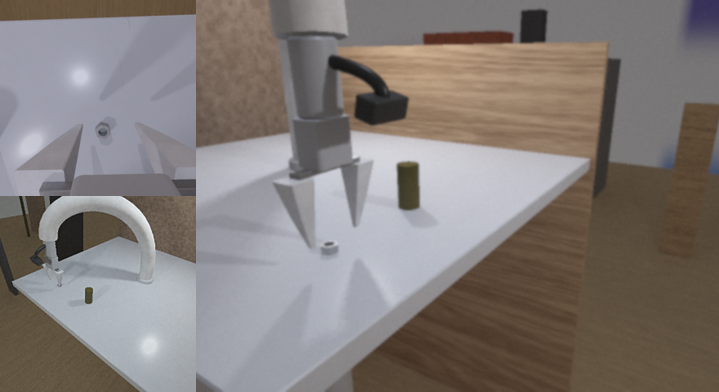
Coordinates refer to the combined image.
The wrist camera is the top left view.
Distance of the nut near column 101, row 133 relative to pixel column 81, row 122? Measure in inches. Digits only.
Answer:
1.3
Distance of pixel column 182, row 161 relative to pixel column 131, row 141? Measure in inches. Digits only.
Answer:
4.6
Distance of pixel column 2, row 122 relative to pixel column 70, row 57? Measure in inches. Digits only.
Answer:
5.5
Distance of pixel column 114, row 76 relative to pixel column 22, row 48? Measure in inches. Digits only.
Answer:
4.7
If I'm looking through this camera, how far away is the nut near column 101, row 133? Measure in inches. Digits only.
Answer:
7.1
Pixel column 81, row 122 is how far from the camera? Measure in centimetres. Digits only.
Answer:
18.2
